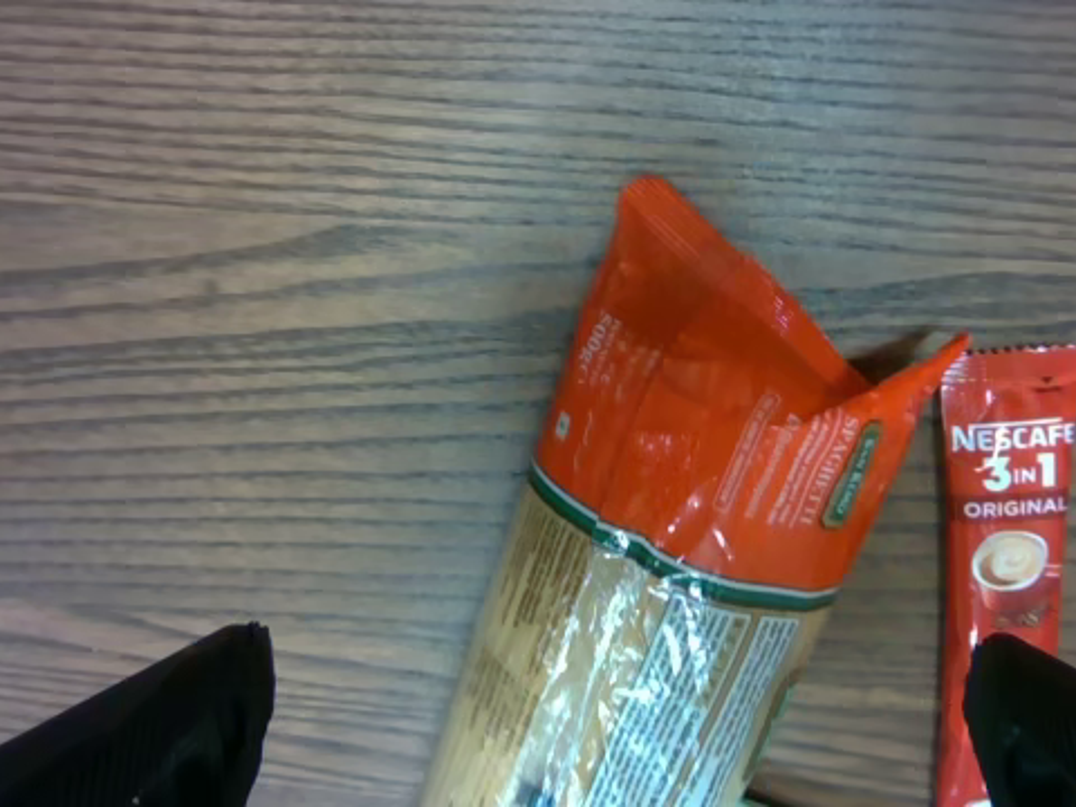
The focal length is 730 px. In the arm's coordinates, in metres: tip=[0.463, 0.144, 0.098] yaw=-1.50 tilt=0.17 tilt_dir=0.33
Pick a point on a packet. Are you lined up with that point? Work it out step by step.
Packet: pixel (720, 451)
Spot straight below the gripper: (634, 492)
Error right in the image ~ 0.017 m
Error up in the image ~ 0.010 m
Image right, in the arm's axes = (cos(yaw), sin(yaw)) = (cos(-1.50), sin(-1.50)) = (0.071, -0.997)
Image up, in the arm's axes = (-sin(yaw), cos(yaw)) = (0.997, 0.071)
Move = error right * image right + error up * image up = 0.017 * (0.071, -0.997) + 0.010 * (0.997, 0.071) = (0.011, -0.016) m
New position = tip + move = (0.463, 0.144) + (0.011, -0.016) = (0.474, 0.128) m
Distance to move = sqrt(0.011**2 + (-0.016)**2) = 0.019 m
Lined up (within 0.02 m)? 0.019 < 0.02, so yes
